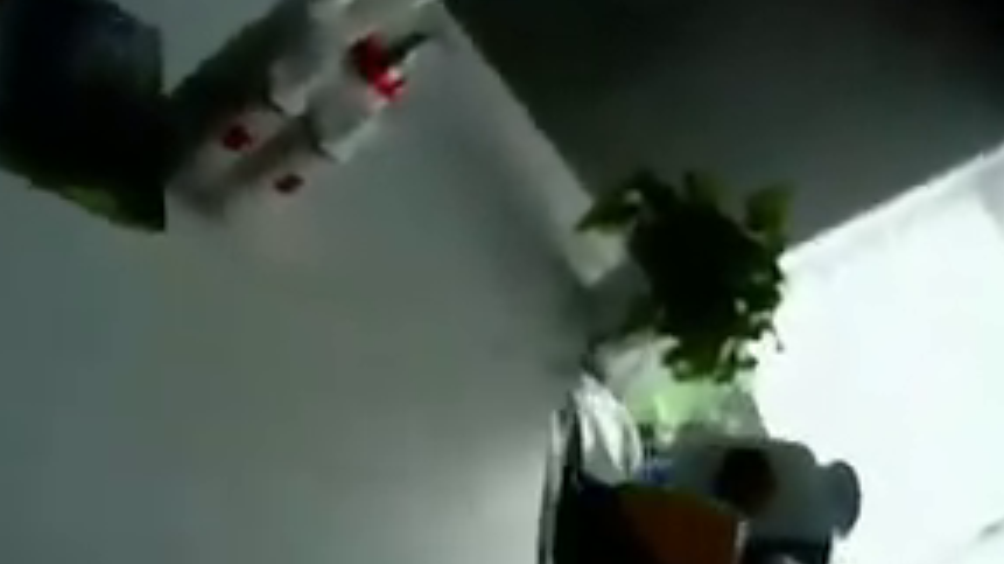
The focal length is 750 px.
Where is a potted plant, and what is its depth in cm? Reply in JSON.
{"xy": [704, 289], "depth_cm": 120.1}
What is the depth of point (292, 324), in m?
0.423
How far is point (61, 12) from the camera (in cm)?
30.1
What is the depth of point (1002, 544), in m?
2.178
